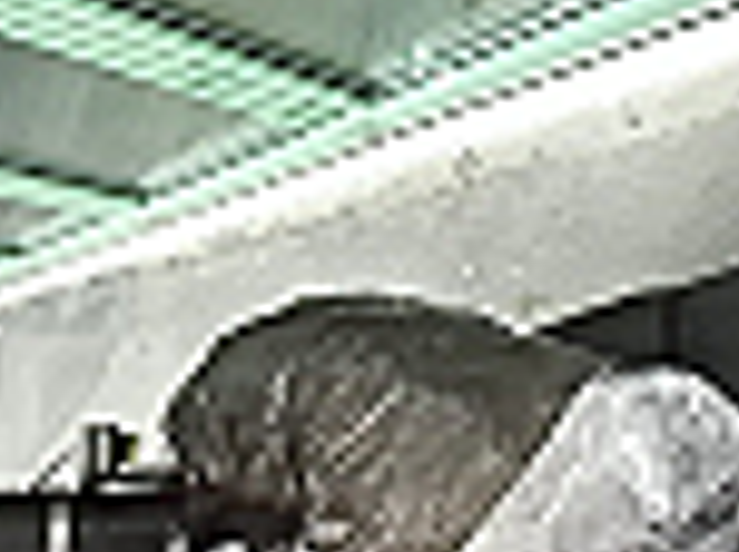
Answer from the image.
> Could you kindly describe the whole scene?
A rounded, dark brownish bag-like shape fills the lower middle, with a whitish, mottled shape to its right. Behind it is a pale grey surface with a bright white edge, and beyond that edge are pale green bands crossing grey areas. Some dark, unclear items sit in the lower left corner, and the image is quite low in resolution.
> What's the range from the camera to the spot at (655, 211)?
112.0 cm
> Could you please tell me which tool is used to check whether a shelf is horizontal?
A spirit level.
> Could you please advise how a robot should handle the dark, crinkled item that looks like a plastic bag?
Grip a gathered fold of it gently and lift slowly, so the thin-looking material doesn't tear.
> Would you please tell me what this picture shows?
It is a blurry view of a dark, shiny, crinkled bag-like object in front of a pale grey surface, with pale green strips in the upper left.
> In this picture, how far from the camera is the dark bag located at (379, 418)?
60.0 cm
